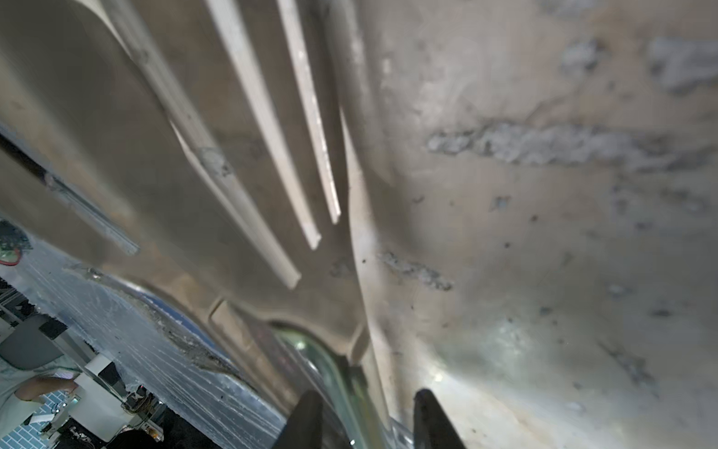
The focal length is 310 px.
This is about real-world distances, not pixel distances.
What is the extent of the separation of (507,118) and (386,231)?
0.117ft

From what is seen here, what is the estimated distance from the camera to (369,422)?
0.111 metres

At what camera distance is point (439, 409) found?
72 mm

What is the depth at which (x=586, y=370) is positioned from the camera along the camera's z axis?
0.073m

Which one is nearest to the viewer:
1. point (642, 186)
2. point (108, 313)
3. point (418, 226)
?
point (642, 186)

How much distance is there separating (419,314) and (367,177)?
4.3 centimetres

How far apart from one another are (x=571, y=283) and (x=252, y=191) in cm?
8.2

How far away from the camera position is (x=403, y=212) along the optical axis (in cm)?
7.0

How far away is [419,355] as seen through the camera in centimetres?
10.1

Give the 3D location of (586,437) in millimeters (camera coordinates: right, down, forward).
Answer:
(66, 57, 87)

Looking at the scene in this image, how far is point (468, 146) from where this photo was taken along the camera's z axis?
0.055 meters

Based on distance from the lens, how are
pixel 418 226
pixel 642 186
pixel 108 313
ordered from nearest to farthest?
pixel 642 186 → pixel 418 226 → pixel 108 313

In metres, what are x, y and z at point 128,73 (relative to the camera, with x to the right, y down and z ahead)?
(-0.062, -0.038, 0.084)

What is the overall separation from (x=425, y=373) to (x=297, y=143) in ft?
0.273

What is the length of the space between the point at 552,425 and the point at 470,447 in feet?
0.147

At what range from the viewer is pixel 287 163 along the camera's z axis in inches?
3.05

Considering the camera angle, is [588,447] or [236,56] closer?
[236,56]

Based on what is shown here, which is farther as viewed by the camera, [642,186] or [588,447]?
[588,447]

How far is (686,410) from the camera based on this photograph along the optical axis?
2.62 inches

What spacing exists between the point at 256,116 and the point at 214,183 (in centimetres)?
3.2

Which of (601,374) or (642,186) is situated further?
(601,374)

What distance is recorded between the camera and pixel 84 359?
0.558m

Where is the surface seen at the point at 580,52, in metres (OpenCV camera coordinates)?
(0.029, -0.021, 0.041)
